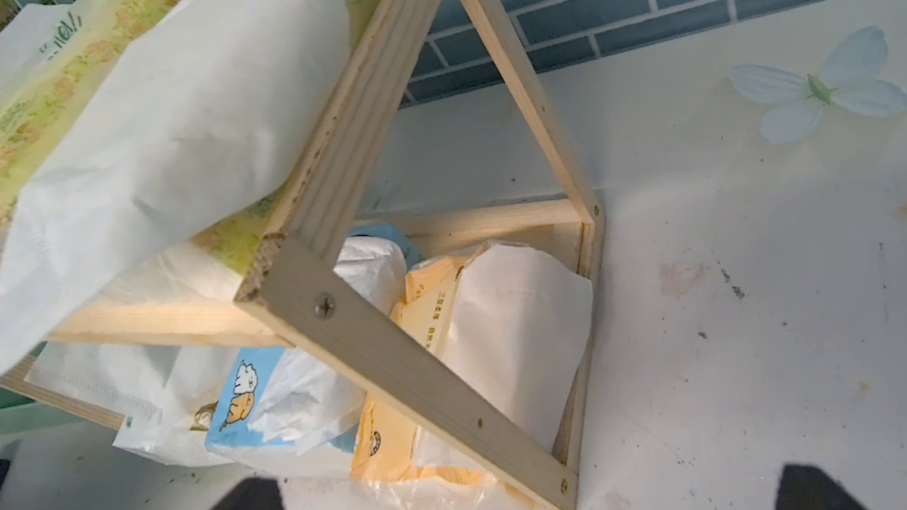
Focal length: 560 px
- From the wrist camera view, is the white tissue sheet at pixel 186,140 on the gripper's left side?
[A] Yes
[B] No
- [A]
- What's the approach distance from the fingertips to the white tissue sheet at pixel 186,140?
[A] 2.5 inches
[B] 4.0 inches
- [A]
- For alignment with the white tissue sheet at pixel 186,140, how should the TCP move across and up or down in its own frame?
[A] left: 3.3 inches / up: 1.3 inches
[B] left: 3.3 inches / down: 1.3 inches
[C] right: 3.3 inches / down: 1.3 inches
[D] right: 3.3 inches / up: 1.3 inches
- [A]
